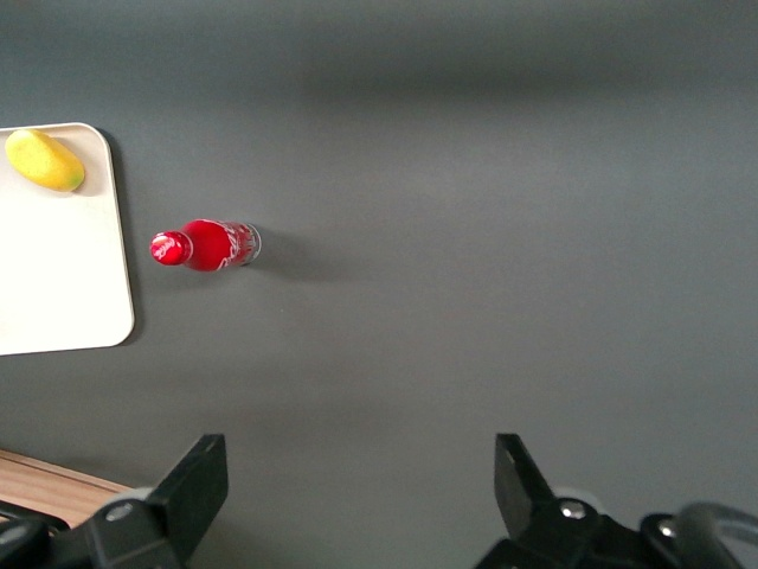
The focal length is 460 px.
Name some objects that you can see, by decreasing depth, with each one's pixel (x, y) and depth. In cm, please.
white tray: [64, 277], 55.4 cm
yellow mango: [38, 157], 49.3 cm
red soda bottle: [204, 244], 41.6 cm

